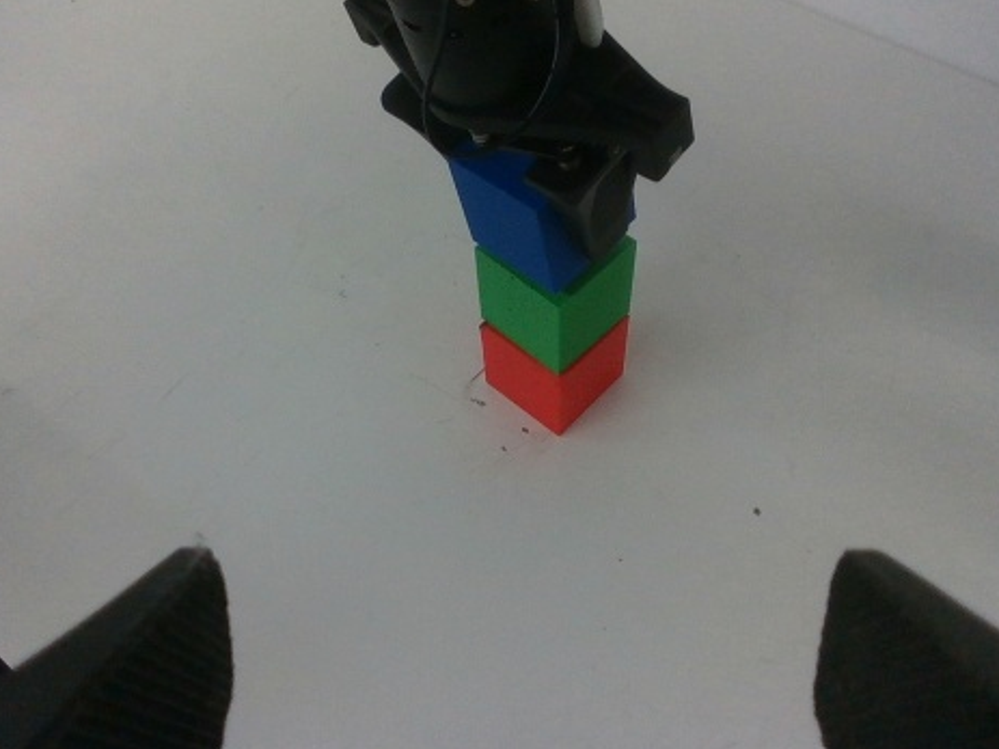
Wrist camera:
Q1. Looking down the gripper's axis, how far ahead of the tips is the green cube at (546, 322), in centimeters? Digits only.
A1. 29.6

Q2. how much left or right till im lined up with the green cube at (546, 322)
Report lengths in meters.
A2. right 0.027

